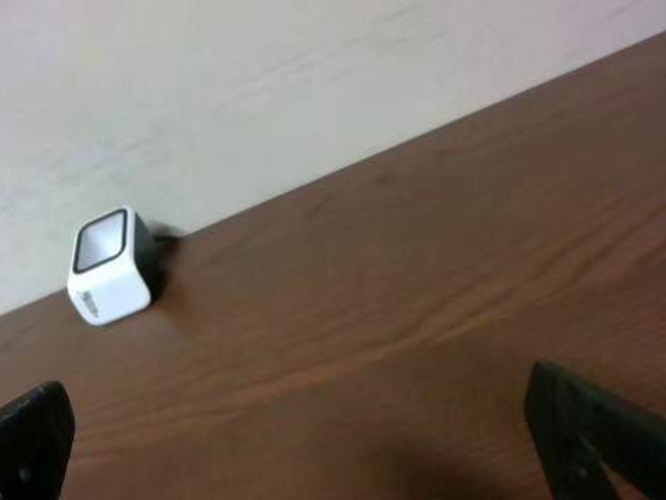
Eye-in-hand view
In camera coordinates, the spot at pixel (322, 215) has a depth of 51.5 centimetres.
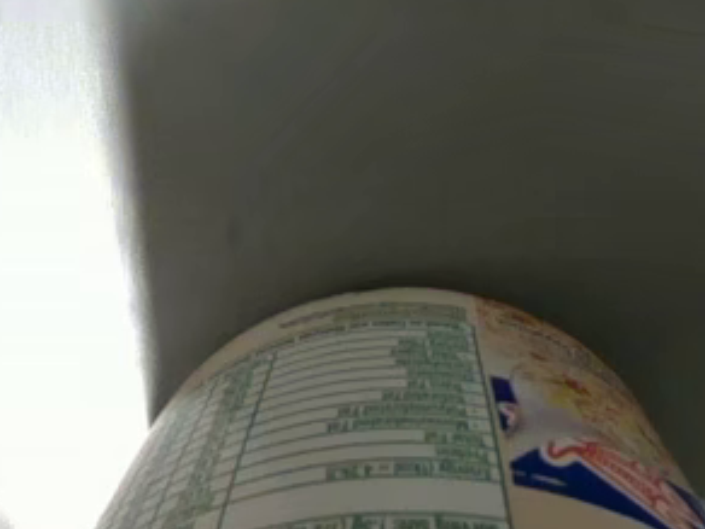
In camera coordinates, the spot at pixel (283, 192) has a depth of 9.0 centimetres.
